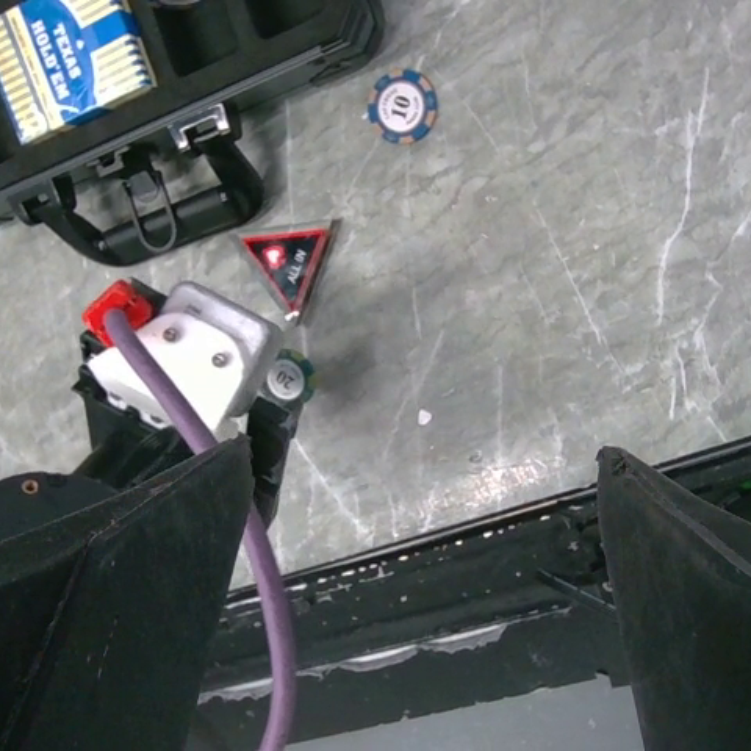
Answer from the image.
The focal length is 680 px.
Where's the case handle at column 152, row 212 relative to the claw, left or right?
left
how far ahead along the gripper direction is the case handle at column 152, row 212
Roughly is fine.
around 27 cm
